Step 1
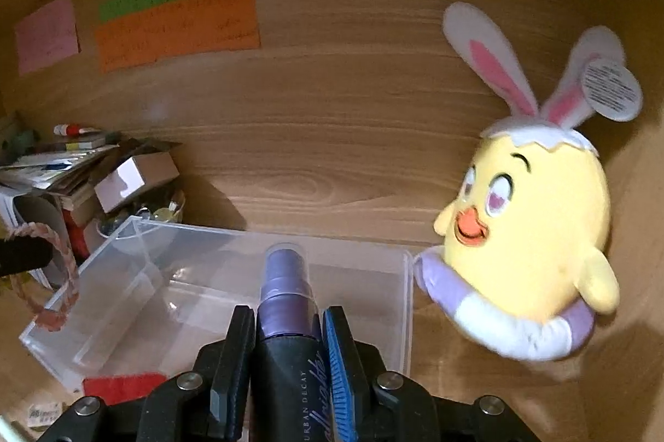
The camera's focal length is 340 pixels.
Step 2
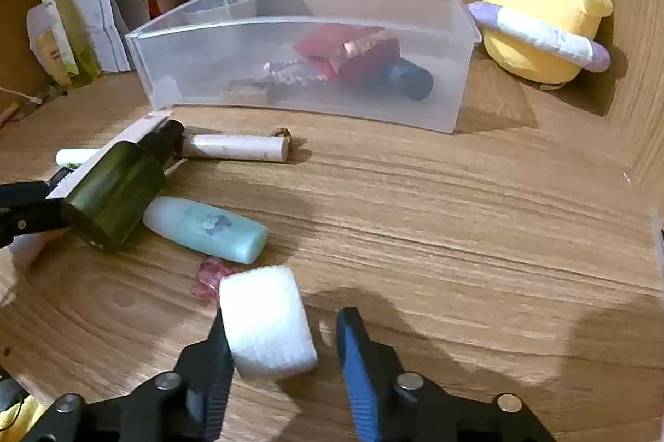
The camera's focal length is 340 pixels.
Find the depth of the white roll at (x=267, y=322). The z-distance from the camera to the white roll at (x=267, y=322) is 0.100 m.
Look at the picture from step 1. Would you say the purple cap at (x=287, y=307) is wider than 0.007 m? yes
